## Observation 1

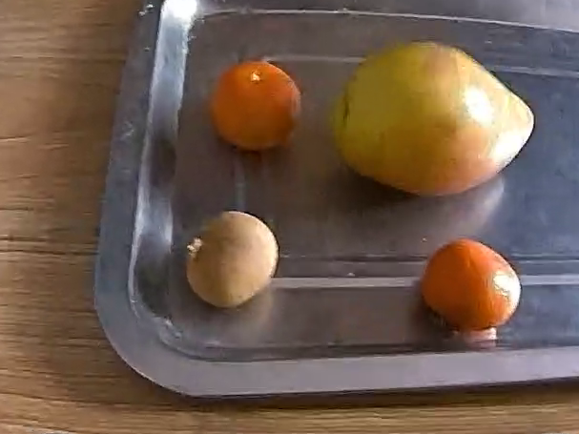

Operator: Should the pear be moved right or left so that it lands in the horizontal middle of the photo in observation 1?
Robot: Left
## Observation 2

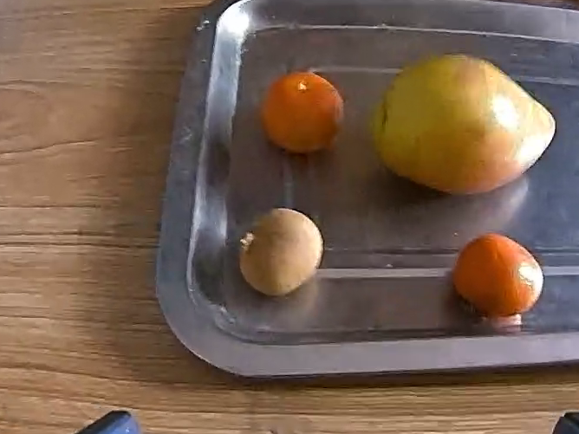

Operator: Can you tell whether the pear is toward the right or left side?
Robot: Right
